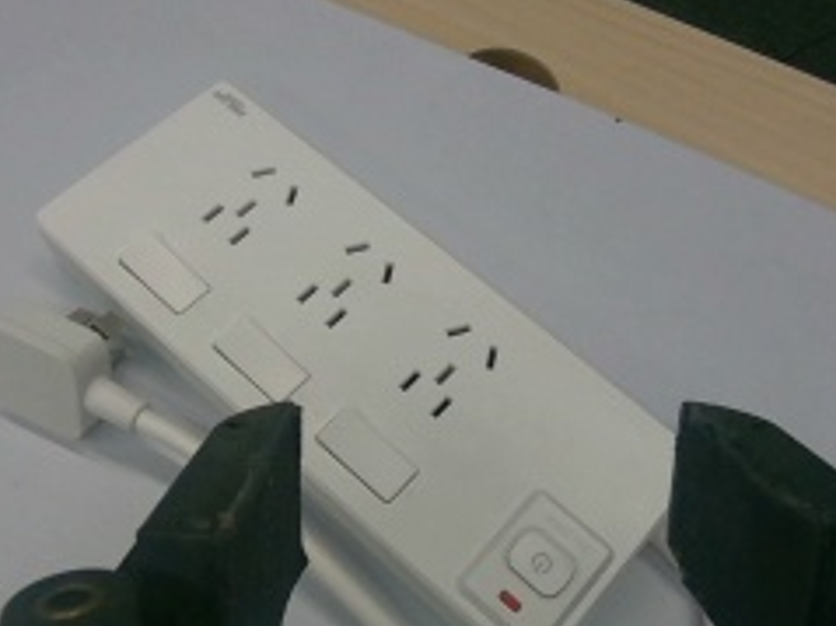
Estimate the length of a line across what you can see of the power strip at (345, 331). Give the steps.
Actual size ≈ 21.0 cm
Opposite edges: (134, 145), (617, 571)
Size in the image = √((617 - 134)² + (571 - 145)²) = 644 px
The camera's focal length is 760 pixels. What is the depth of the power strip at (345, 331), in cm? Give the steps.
Depth = focal length × actual size / size in the image = 760 × 21.0 / 644 = 24.8 cm
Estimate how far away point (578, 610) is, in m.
0.210
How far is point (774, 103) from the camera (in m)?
0.347
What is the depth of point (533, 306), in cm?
27.5
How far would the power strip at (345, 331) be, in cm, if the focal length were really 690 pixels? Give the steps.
Depth = focal length × actual size / size in the image = 690 × 21.0 / 644 = 22.5 cm
